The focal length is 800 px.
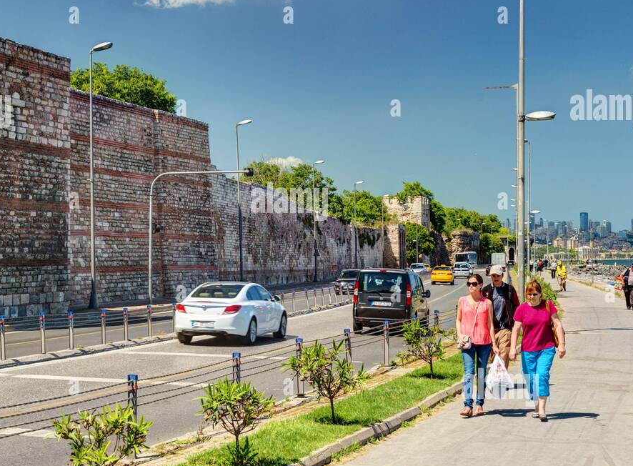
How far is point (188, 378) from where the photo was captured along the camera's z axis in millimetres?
14602

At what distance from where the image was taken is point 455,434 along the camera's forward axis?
977 centimetres

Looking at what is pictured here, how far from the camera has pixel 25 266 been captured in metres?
30.6

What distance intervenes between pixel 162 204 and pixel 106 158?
5945 millimetres

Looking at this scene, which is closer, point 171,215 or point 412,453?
point 412,453

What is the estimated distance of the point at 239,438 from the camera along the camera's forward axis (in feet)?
30.8

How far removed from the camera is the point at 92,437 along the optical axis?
272 inches

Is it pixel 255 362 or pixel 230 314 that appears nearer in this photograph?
pixel 255 362

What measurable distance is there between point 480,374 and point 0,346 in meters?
13.3

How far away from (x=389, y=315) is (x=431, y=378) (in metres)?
9.51

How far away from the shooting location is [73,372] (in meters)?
15.7

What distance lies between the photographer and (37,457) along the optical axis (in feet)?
29.1

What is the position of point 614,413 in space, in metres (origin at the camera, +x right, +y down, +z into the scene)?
(4.05, 2.45, 10.98)

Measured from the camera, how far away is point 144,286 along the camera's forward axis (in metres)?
44.2

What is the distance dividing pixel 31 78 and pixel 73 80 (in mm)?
47800

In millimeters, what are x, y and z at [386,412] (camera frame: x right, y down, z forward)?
(947, 2415, 10791)

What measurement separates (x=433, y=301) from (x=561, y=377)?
2842cm

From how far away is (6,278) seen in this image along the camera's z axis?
2952cm

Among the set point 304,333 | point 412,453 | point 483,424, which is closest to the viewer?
point 412,453

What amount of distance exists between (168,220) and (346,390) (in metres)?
37.1

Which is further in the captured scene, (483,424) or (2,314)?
(2,314)

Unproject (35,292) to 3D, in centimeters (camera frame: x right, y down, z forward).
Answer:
(-1114, 236, 3121)

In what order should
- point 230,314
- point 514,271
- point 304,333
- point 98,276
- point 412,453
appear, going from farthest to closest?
1. point 514,271
2. point 98,276
3. point 304,333
4. point 230,314
5. point 412,453
